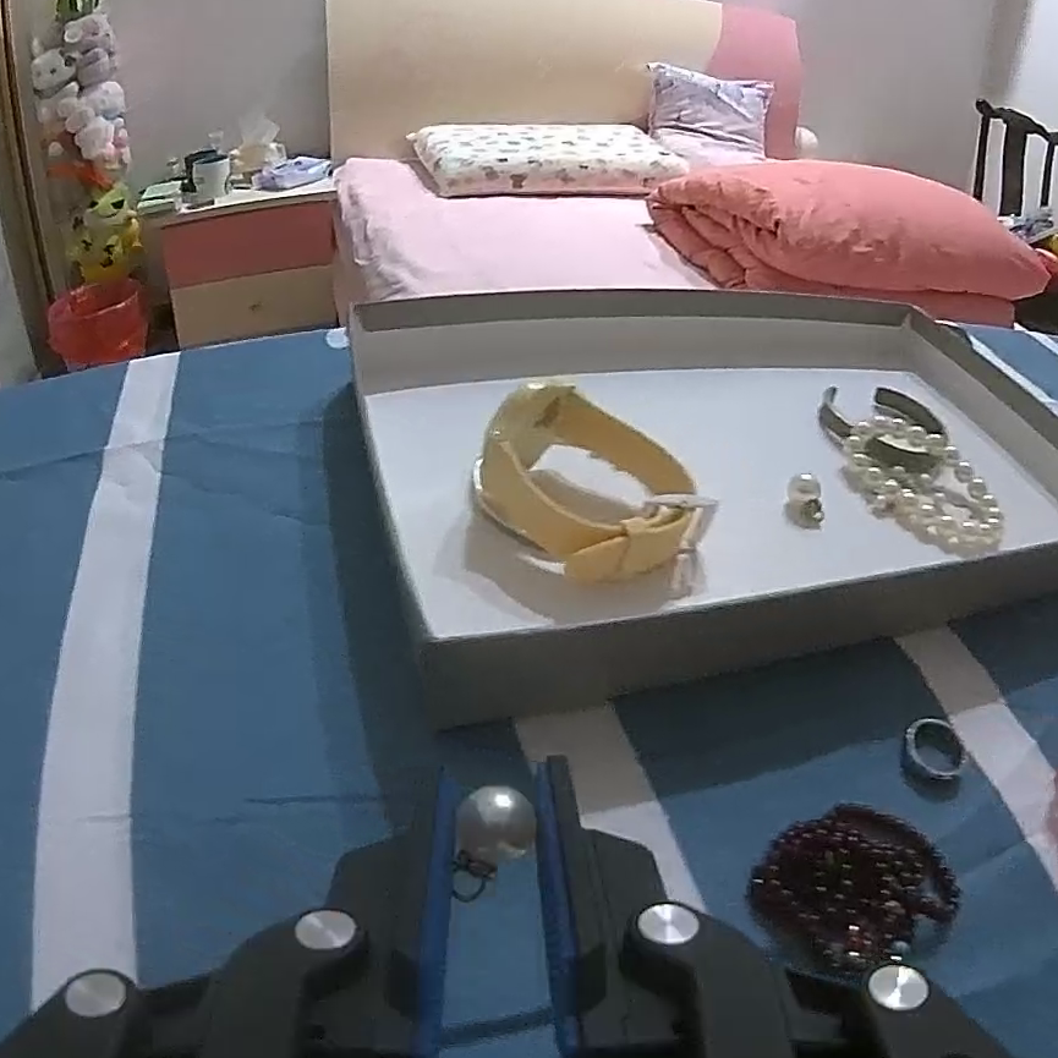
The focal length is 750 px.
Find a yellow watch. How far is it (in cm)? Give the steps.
Location: (535, 418)
Endpoints: (492, 419), (675, 557)
Apparent span = √((675 − 492)² + (557 − 419)²) = 229 px
Actual span ≈ 7.4 cm
Distance from the camera = focal length × actual span / apparent span = 750 × 7.4 / 229 = 24.2 cm
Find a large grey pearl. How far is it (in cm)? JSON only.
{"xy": [494, 821], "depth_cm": 11.1}
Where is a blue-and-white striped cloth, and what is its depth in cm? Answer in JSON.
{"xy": [25, 689], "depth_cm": 19.5}
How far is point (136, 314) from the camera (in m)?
1.594
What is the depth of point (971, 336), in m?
0.442
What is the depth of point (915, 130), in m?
2.119
